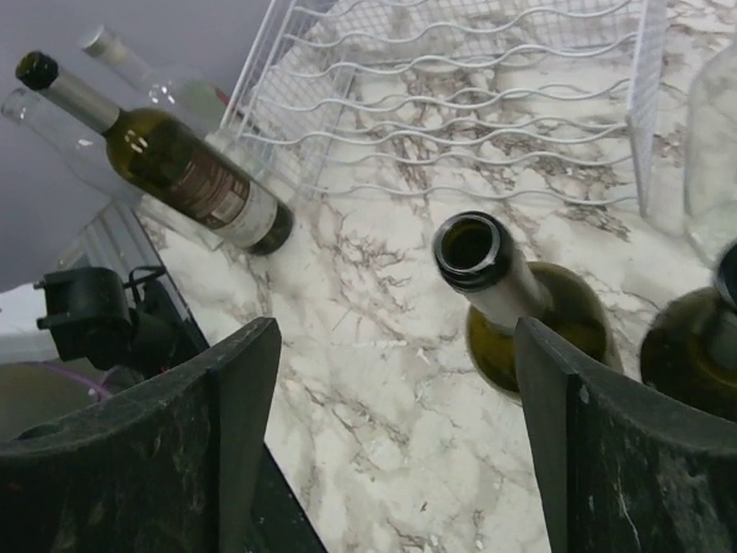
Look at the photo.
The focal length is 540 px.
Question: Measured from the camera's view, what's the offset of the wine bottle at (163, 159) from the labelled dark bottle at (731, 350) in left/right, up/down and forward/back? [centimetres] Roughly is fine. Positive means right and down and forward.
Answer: -33, -12, 30

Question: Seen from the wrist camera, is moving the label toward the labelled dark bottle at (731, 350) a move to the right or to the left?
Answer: right

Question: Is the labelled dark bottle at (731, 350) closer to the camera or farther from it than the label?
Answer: closer

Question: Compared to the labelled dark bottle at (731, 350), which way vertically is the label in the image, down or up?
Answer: up

